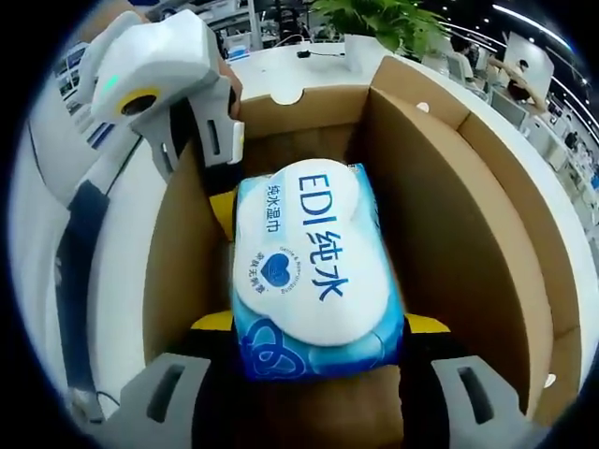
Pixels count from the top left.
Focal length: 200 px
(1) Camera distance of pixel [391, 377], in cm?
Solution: About 10.2 cm.
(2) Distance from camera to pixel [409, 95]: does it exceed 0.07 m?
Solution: yes
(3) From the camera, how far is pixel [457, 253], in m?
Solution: Close to 0.084 m.
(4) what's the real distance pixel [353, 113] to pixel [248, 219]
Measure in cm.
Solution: Just about 13.7 cm.
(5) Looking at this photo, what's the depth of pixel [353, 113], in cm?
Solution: I'd estimate 16.0 cm.
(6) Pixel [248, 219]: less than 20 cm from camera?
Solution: yes
